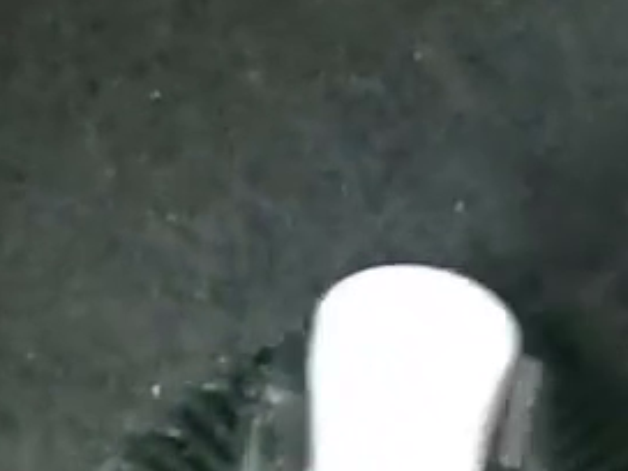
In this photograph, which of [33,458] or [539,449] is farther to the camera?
[33,458]

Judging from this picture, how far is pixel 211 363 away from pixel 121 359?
0.038 feet

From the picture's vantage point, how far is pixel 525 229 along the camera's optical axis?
0.369ft

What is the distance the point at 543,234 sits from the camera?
0.112 meters

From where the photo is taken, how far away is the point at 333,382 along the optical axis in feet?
0.378

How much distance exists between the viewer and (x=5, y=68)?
4.48 inches

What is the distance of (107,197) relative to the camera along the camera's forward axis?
0.395ft

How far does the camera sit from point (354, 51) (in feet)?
0.344

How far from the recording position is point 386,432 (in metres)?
0.115

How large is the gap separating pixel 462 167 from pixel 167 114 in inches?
1.26

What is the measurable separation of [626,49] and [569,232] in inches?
0.86

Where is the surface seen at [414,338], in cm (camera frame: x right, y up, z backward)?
(1.1, -1.1, -11.4)

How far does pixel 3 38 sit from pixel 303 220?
36 millimetres

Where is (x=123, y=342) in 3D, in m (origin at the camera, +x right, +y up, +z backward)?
(-0.023, -0.013, -0.132)

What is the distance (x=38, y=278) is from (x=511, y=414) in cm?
5.8

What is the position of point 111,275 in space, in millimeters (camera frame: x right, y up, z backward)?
(-24, -5, -126)

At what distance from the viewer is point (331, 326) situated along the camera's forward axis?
0.116m

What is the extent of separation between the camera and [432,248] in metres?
0.116

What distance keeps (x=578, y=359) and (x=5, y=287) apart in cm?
6.9
